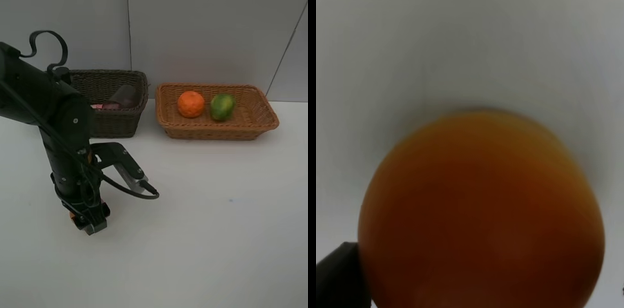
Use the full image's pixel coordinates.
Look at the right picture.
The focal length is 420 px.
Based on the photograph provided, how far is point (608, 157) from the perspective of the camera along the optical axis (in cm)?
11.6

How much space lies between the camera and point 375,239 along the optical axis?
0.102 meters

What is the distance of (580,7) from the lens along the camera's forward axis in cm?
10.1

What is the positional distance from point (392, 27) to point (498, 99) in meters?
0.032

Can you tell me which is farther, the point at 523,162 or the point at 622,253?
the point at 622,253

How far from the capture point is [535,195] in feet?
0.318

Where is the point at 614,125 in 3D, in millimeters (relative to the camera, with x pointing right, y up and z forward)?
(39, 8, 112)

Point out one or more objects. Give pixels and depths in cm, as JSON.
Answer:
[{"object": "red-orange peach-like fruit", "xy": [481, 215], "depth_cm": 9.5}]

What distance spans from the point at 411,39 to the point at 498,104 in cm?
2.8

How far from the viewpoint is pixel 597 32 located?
10.3cm

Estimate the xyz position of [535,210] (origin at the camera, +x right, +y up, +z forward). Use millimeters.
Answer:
(15, -13, 96)

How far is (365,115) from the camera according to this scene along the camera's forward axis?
0.118 m

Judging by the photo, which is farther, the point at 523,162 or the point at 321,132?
the point at 321,132

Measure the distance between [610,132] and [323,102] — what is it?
3.11 inches

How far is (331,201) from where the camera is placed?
0.131 m

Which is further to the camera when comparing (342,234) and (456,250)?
(342,234)

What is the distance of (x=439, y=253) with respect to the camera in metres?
0.096
